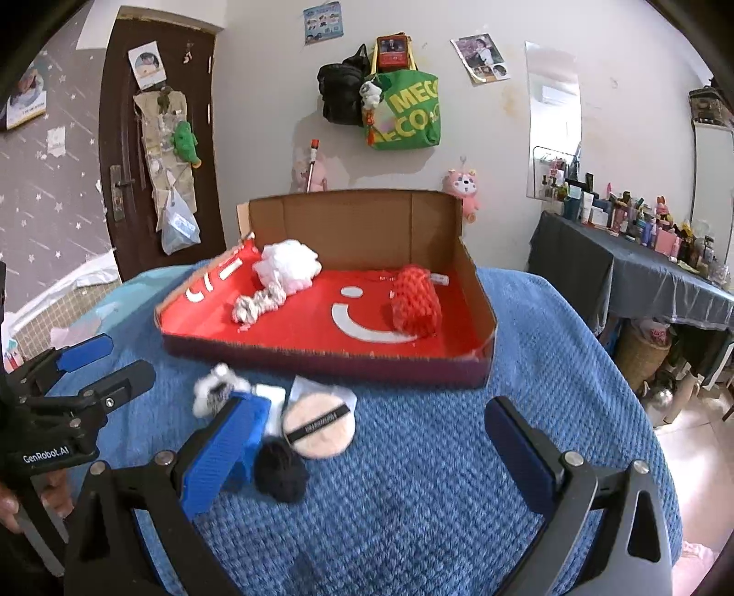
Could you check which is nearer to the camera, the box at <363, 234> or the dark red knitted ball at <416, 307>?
dark red knitted ball
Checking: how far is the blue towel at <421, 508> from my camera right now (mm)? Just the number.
150
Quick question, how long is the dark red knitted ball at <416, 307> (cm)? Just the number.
8.3
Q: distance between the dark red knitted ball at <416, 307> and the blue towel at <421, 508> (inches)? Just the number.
7.6
